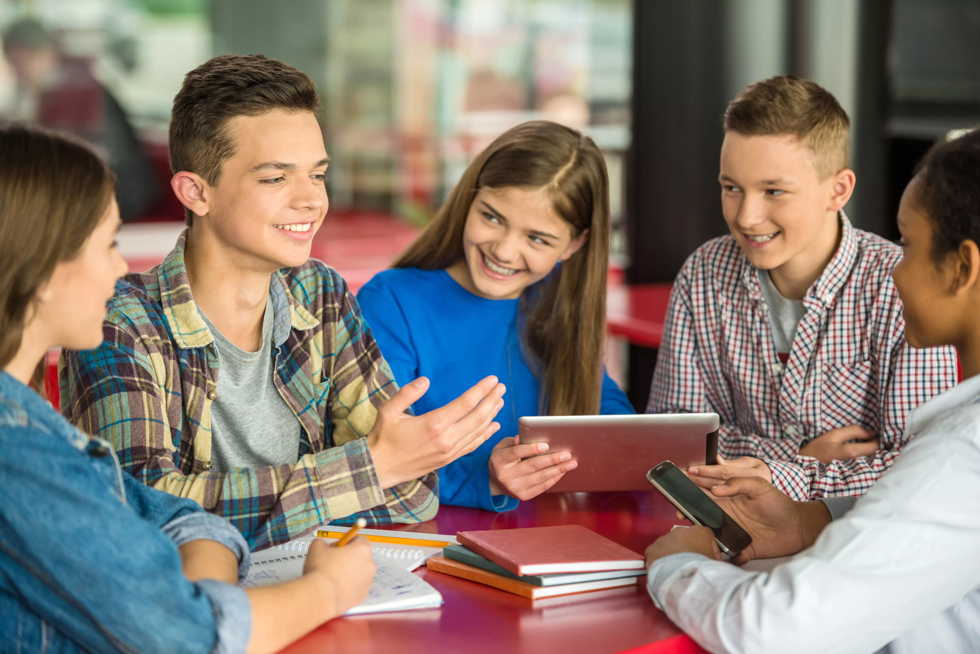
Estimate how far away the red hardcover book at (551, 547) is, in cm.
267.7
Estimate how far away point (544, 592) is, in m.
2.647
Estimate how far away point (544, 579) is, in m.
2.652
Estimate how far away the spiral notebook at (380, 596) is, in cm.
265.0
